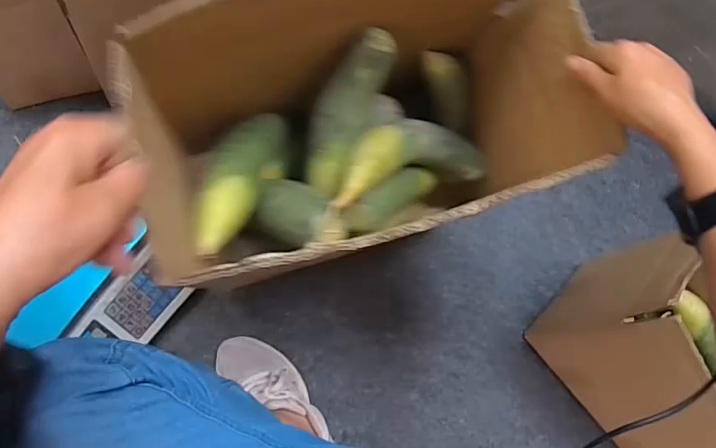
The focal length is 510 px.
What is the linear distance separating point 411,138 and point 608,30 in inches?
26.23

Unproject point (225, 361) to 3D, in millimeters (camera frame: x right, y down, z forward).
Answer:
(-183, 184, 665)

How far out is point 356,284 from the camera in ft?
2.402

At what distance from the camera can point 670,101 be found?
0.303 meters

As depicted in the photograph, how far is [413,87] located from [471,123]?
8.7 cm

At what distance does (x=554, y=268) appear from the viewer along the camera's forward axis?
810 mm

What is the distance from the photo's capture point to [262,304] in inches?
27.93

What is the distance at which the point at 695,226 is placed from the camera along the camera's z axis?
0.289m

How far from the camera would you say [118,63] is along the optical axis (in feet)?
1.014

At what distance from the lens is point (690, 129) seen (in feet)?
0.963

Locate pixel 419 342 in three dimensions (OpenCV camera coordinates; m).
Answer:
(0.091, 0.174, 0.735)

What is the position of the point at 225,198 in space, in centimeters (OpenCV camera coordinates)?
(-12.3, -2.6, 46.4)

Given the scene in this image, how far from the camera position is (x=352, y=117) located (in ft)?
1.619

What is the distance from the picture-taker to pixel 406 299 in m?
0.743
